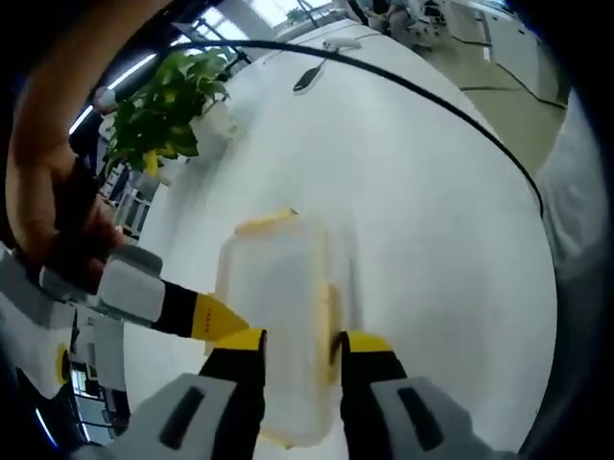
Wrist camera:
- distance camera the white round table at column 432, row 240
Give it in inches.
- 6.0 inches.
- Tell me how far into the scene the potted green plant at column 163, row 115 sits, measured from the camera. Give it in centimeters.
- 28.9 centimeters.
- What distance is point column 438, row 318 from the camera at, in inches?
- 5.0 inches.
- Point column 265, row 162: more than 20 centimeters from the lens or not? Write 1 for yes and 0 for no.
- 1
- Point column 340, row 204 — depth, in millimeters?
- 218 millimeters.
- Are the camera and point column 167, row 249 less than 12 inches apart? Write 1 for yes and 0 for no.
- 0
